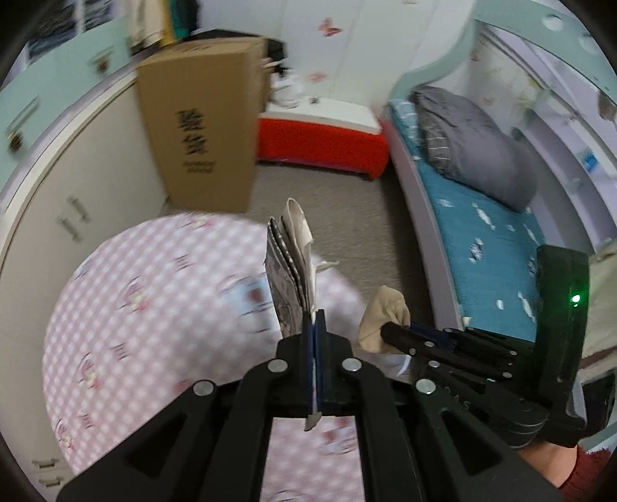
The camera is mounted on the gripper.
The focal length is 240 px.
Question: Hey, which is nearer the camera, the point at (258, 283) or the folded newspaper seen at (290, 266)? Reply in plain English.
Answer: Measured from the camera, the closer of the point at (258, 283) and the folded newspaper seen at (290, 266) is the folded newspaper seen at (290, 266).

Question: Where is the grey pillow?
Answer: The grey pillow is on the bed with the blue sheet.

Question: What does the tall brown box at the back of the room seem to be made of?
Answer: Cardboard

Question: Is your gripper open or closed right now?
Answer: It looks closed, with its fingers brought together around something thin and folded.

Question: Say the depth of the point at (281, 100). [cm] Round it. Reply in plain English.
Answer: The estimated depth of the point at (281, 100) from the camera is 108 cm.

